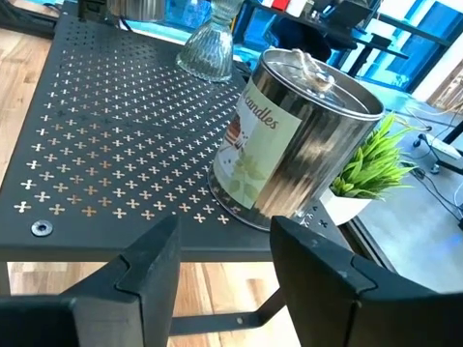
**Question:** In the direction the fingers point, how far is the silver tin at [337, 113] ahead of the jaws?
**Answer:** around 6 centimetres

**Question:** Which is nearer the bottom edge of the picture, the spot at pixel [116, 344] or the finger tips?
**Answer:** the spot at pixel [116, 344]

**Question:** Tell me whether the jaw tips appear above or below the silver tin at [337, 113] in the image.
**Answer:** below

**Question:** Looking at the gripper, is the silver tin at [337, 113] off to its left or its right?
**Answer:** right

